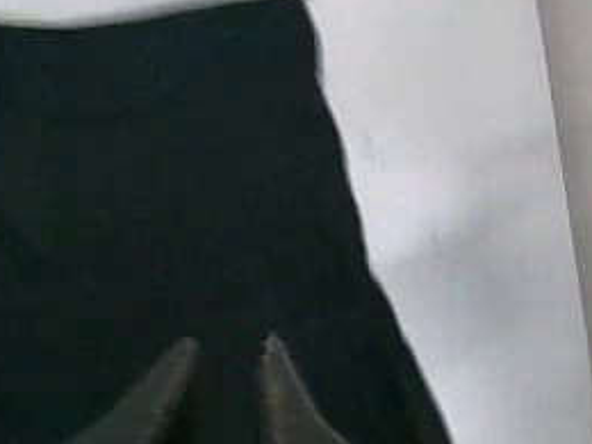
* **point x=372, y=354 depth value (cm):** 53
* **camera range to point x=538, y=103 (cm):** 78
* **depth reading for point x=376, y=35 (cm):** 60
* **far object point x=554, y=442 vs point x=253, y=244:** point x=554, y=442
